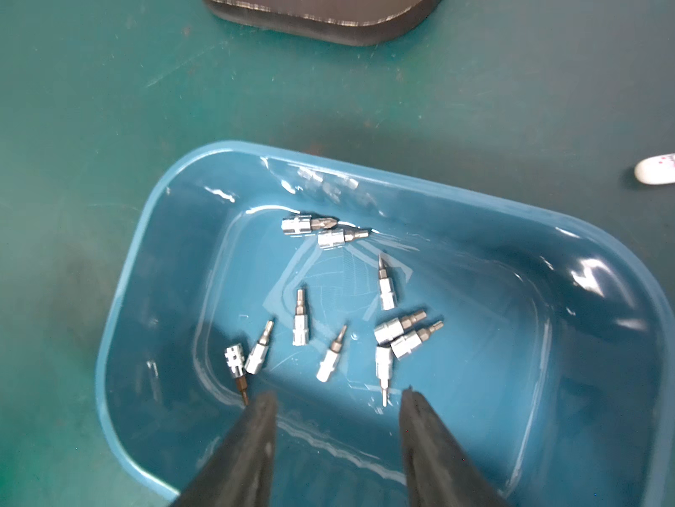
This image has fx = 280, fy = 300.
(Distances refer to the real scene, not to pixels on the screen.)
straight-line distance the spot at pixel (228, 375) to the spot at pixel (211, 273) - 7cm
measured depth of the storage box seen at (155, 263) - 16cm
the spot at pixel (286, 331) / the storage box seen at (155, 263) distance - 9cm
